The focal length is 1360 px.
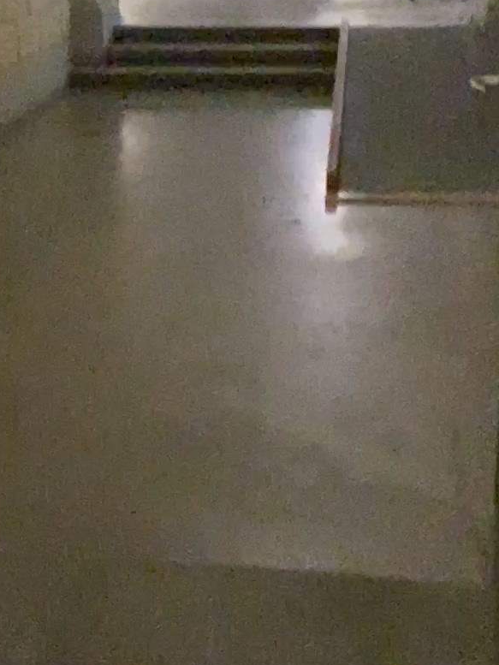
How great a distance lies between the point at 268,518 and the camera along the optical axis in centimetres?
328

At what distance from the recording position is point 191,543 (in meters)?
3.14

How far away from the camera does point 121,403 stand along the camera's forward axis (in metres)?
3.96

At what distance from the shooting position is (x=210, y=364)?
425 centimetres

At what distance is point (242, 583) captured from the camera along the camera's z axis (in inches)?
116
